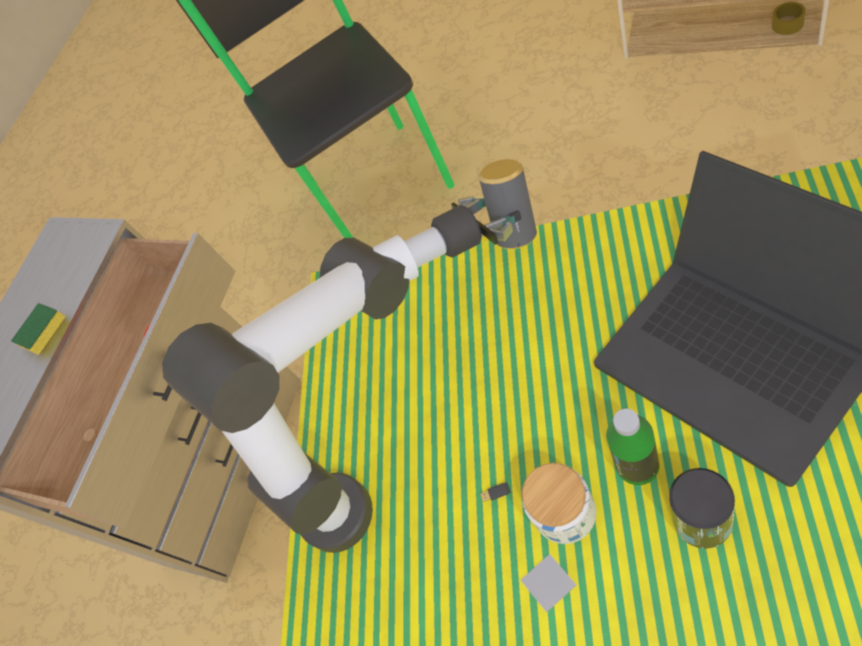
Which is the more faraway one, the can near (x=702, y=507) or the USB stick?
the USB stick
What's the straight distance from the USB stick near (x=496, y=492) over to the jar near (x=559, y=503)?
about 143 millimeters
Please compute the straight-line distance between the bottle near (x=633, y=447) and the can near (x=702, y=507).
about 103 millimeters
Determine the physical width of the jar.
about 83 millimeters
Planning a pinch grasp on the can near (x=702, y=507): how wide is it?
about 70 millimeters
